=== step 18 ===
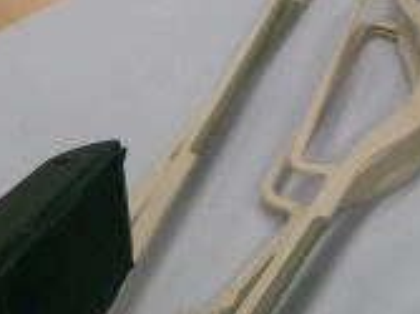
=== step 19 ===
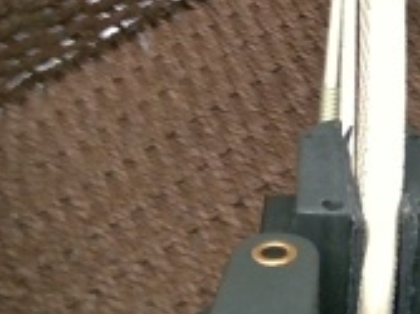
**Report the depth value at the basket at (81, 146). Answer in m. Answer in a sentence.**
I'd estimate 0.289 meters.

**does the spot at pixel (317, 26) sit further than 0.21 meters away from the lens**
Yes

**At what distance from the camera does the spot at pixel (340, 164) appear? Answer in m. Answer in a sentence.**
Its depth is about 0.091 meters.

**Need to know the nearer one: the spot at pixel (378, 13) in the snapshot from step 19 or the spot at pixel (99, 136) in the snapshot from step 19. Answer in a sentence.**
Pretty sure it's the spot at pixel (378, 13) in the snapshot from step 19.

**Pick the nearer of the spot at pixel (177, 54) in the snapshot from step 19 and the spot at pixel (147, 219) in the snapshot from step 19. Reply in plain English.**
Going with the spot at pixel (147, 219) in the snapshot from step 19.

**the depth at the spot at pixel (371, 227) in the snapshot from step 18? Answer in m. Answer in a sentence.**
That's 0.246 meters.

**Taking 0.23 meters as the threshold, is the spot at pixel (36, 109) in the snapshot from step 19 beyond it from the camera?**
Yes

